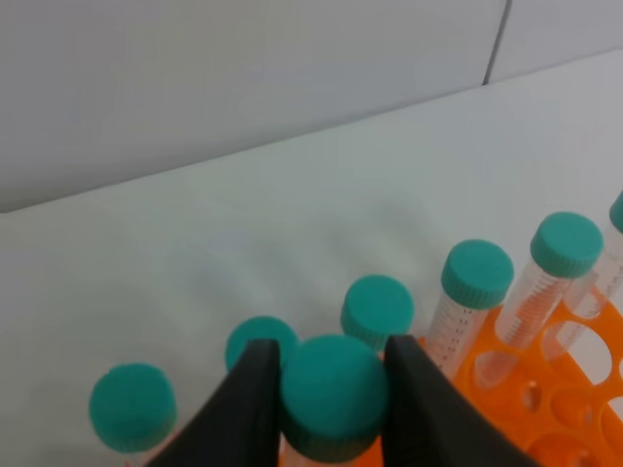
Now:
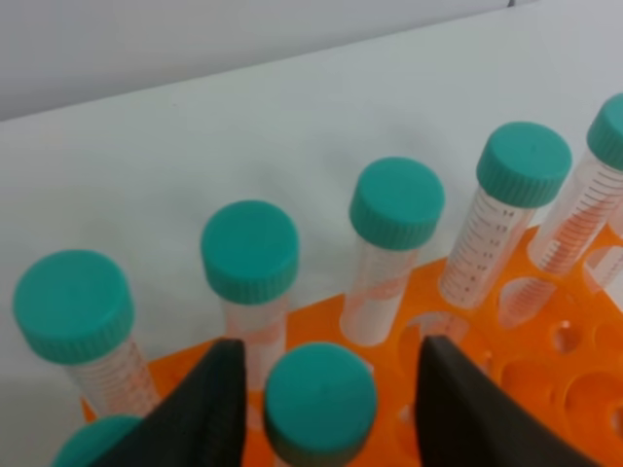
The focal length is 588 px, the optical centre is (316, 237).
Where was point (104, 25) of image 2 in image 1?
[128, 122]
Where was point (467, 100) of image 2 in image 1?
[448, 173]
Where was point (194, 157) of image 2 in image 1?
[208, 235]
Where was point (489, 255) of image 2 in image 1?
[456, 340]
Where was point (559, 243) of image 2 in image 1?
[520, 319]
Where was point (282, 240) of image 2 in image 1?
[288, 351]
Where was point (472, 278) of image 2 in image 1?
[445, 357]
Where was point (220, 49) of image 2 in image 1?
[228, 133]
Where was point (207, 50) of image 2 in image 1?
[217, 135]
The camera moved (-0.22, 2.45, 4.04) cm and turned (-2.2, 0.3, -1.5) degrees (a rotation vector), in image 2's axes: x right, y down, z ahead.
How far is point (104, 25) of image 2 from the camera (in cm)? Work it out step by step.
In image 1: (128, 122)
Lens distortion: small
Without the rotation = (128, 122) rotated by (2.2, -0.3, 1.5) degrees = (126, 93)
Disparity in y = 93 - 25 = 68 px
Pixels from centre = 93 - 237 = -144 px
Depth = (focal length × move down - pixels from centre × move ahead) / disparity = (588 × 2.45 - (-144) × 4.04) / 68 = (1440.6 - (-581.76)) / 68 = 2022.36 / 68 = 29.7 cm
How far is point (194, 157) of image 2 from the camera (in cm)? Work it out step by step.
In image 1: (208, 235)
Lens distortion: small
Without the rotation = (208, 235) rotated by (2.2, -0.3, 1.5) degrees = (205, 210)
Disparity in y = 210 - 157 = 53 px
Pixels from centre = 210 - 237 = -27 px
Depth = (focal length × move down - pixels from centre × move ahead) / disparity = (588 × 2.45 - (-27) × 4.04) / 53 = (1440.6 - (-109.08)) / 53 = 1549.68 / 53 = 29.2 cm
